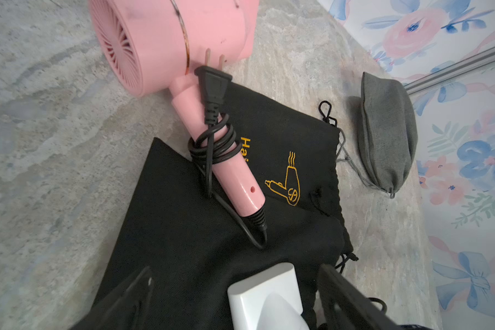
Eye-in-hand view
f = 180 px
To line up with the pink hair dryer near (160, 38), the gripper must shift left.
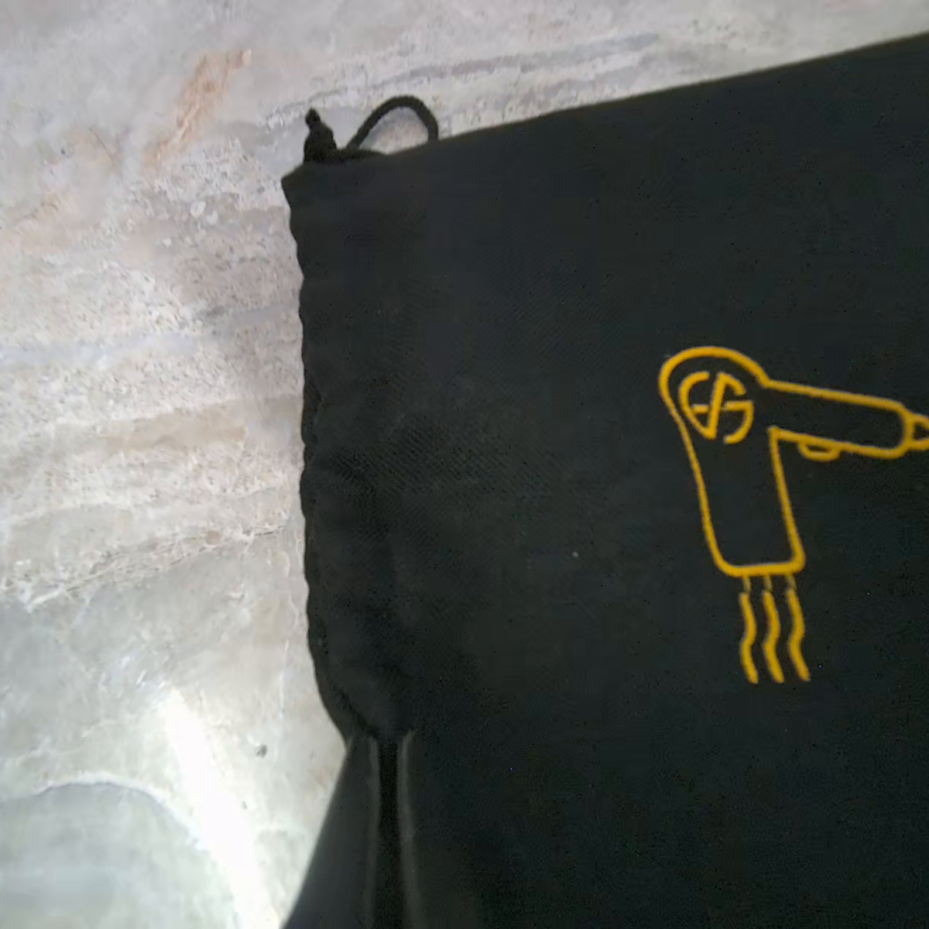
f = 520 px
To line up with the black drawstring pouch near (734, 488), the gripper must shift right.
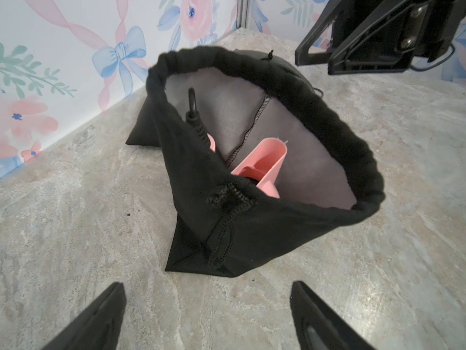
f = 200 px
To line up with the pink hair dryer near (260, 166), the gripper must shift right.
